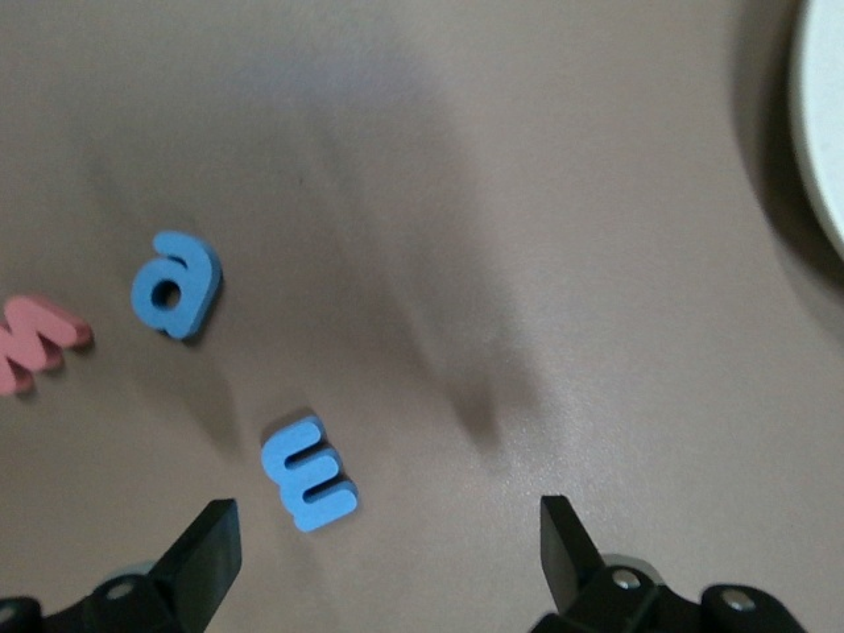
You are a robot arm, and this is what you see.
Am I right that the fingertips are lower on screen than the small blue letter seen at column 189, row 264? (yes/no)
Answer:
Yes.
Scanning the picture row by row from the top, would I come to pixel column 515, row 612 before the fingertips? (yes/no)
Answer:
No.
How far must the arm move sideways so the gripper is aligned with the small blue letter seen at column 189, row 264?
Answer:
Close to 0.068 metres to the left.
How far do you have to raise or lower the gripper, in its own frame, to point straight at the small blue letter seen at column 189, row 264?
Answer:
Go 0.077 metres up.
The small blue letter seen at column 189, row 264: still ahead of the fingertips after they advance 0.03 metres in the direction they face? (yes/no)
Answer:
No.
